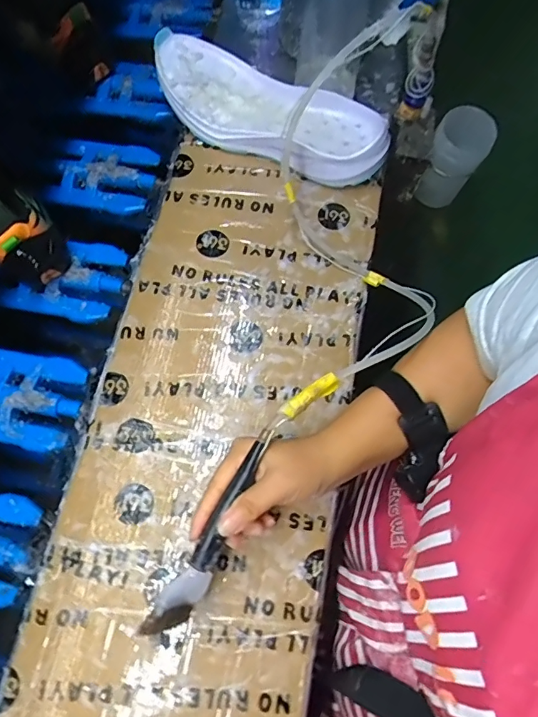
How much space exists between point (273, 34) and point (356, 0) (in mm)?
176

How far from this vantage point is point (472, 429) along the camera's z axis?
276mm

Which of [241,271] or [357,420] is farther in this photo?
[241,271]

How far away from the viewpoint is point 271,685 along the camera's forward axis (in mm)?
376

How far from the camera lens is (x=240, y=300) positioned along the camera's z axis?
0.49m

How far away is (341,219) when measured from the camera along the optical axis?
1.735 feet

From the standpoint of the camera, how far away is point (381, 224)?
44.69 inches

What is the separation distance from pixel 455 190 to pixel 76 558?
2.224 feet

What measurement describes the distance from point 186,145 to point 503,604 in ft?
1.74

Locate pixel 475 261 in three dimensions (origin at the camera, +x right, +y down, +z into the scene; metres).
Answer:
(0.509, -0.239, 1.188)

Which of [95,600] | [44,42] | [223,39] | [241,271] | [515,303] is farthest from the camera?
[223,39]

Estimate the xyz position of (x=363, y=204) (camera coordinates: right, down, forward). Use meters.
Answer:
(0.105, -0.172, 0.535)

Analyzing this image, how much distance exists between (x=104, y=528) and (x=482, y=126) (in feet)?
2.23

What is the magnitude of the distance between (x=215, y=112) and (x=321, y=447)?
0.39 m

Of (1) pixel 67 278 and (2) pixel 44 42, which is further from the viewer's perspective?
(2) pixel 44 42

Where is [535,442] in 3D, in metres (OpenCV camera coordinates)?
(0.129, 0.041, 0.232)

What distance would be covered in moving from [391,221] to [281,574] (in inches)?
35.03

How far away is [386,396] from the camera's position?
40.5 centimetres

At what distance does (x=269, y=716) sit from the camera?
0.37 meters

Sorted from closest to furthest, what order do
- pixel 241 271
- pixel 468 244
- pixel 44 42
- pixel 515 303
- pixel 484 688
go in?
pixel 484 688, pixel 515 303, pixel 241 271, pixel 44 42, pixel 468 244

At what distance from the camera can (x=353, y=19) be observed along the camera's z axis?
501 mm

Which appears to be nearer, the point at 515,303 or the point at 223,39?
the point at 515,303

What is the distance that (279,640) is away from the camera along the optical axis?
387mm
